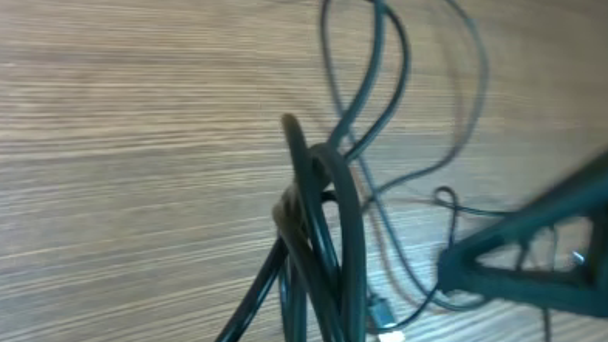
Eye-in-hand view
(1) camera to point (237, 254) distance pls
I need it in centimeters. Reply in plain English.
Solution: The distance from the camera to point (237, 254) comes out to 29.0 centimetres.
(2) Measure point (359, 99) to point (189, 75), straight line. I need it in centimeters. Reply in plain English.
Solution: Measured in 3D, the distance from point (359, 99) to point (189, 75) is 12.2 centimetres.
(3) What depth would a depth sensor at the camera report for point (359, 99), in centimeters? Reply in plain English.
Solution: The estimated depth of point (359, 99) from the camera is 36.6 centimetres.
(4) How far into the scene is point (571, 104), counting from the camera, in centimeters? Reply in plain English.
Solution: The z-distance from the camera to point (571, 104) is 49.8 centimetres.
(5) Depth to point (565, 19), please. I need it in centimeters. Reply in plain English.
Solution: Looking through the camera, point (565, 19) is about 53.8 centimetres away.
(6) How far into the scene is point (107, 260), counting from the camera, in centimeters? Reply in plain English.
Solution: The estimated depth of point (107, 260) from the camera is 25.9 centimetres.
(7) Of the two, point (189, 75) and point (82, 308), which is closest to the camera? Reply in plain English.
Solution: Weighing point (189, 75) against point (82, 308) for camera distance, the nearer is point (82, 308).
